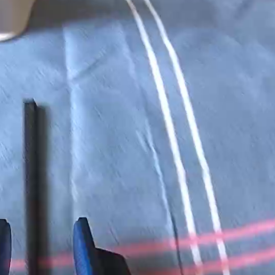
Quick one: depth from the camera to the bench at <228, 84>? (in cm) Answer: 19.0
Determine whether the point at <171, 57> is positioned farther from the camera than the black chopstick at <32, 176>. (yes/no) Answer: Yes
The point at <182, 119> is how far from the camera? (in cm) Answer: 17.7
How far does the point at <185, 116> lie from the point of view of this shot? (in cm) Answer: 17.8
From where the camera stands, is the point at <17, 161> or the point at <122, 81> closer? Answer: point at <17, 161>
